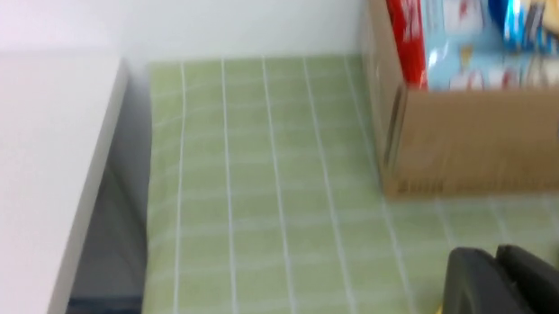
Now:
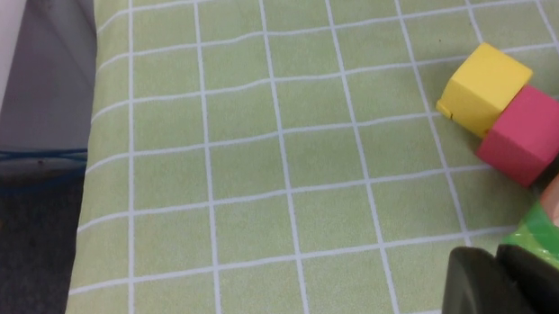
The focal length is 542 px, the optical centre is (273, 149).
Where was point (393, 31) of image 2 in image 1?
[391, 263]
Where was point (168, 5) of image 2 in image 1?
[207, 230]
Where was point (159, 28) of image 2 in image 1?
[199, 250]
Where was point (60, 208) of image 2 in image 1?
out of view
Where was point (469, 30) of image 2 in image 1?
hidden
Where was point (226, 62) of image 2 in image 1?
[253, 284]
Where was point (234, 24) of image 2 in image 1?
[260, 249]
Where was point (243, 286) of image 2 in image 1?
out of view
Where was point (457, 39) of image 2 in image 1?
[444, 273]
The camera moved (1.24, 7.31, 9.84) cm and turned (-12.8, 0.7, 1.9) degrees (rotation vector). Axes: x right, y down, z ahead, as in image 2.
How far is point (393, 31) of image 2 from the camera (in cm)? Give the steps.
Same point in image 1: (391, 263)
Lens distortion: small
Without the rotation = (391, 263) rotated by (12.8, -0.7, -1.9) degrees = (383, 136)
Shift in y = 136 - 31 = 105 px
Pixels from centre = 136 - 149 = -13 px
Depth = (focal length * move down - pixels from centre * move ahead) / shift = (542 * 7.31 - (-13) * 9.84) / 105 = (3962.02 - (-127.92)) / 105 = 4089.94 / 105 = 39.0 cm
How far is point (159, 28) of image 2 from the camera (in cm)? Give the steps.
Same point in image 1: (199, 250)
Lens distortion: small
Without the rotation = (199, 250) rotated by (12.8, -0.7, -1.9) degrees = (195, 130)
Shift in y = 130 - 28 = 102 px
Pixels from centre = 130 - 149 = -19 px
Depth = (focal length * move down - pixels from centre * move ahead) / shift = (542 * 7.31 - (-19) * 9.84) / 102 = (3962.02 - (-186.96)) / 102 = 4148.98 / 102 = 40.7 cm
